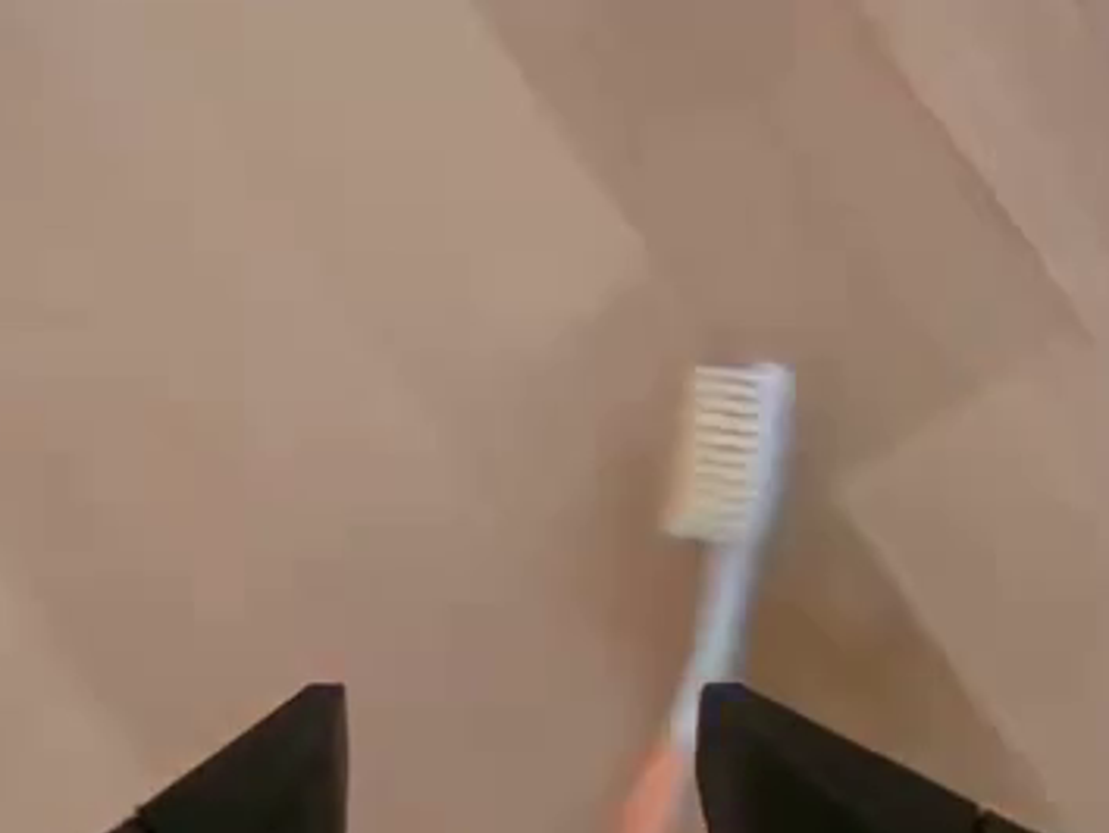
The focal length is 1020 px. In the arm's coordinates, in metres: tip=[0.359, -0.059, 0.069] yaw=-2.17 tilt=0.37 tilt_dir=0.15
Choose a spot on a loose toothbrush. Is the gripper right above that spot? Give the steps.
Loose toothbrush: at (722, 609)
Going straight down, the gripper lands at: (605, 622)
Gap right in the image ≈ 0.020 m
Gap up in the image ≈ 0.003 m
Image right, in the arm's axes = (cos(yaw), sin(yaw)) = (cos(-2.17), sin(-2.17)) = (-0.564, -0.826)
Image up, in the arm's axes = (-sin(yaw), cos(yaw)) = (0.826, -0.564)
Move = gap right × image right + gap up × image up = 0.020 × (-0.564, -0.826) + 0.003 × (0.826, -0.564) = (-0.009, -0.018) m
Goal = tip + move = (0.359, -0.059) + (-0.009, -0.018) = (0.350, -0.077) m
Distance to move = √((-0.009)² + (-0.018)²) = 0.02012 m
Lined up (within 0.02 m)? 0.02012 ≥ 0.02, so no
